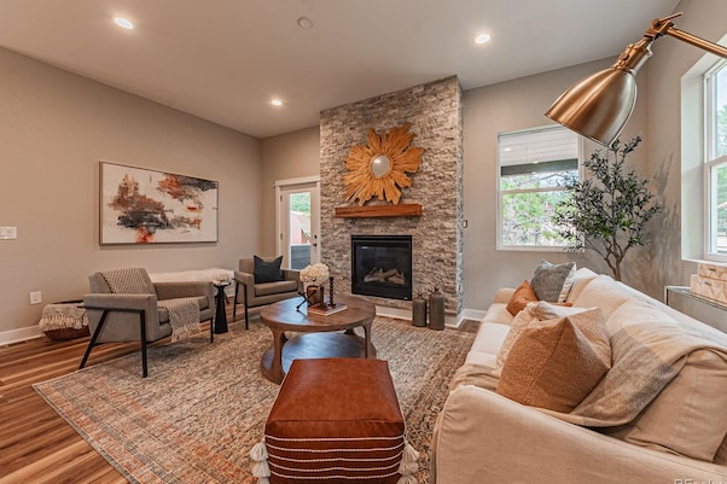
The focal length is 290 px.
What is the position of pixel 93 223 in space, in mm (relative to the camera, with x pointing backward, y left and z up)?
(-3646, 3379, 233)

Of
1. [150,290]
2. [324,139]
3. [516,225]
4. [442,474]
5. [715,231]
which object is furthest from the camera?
[324,139]

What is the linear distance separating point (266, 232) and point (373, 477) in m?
5.17

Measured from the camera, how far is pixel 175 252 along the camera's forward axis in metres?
4.45

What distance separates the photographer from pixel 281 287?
375 cm

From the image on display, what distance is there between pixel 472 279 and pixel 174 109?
5.08 m

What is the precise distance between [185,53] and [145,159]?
69.9 inches

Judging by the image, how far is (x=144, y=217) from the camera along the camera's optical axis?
408 centimetres

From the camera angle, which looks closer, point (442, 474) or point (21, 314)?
point (442, 474)

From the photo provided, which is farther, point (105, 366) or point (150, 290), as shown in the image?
point (150, 290)

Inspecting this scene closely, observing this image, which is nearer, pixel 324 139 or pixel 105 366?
pixel 105 366

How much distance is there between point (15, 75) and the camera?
3.04 m

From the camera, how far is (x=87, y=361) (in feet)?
8.65

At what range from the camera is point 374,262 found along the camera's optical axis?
13.8 feet

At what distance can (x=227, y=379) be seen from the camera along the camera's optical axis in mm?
2278

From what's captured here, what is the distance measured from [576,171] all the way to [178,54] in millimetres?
4697

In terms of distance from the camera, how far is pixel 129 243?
395 cm

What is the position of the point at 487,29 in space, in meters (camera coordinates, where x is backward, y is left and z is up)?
(-2.70, -1.18, 2.03)

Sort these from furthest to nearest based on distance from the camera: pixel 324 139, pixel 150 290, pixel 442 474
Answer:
pixel 324 139
pixel 150 290
pixel 442 474

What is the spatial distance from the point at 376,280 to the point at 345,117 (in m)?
2.48

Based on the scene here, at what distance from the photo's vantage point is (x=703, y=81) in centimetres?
231

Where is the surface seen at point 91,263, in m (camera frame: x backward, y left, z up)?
(-3.63, 3.39, -0.27)

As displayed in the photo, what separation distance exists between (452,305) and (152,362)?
3.12m
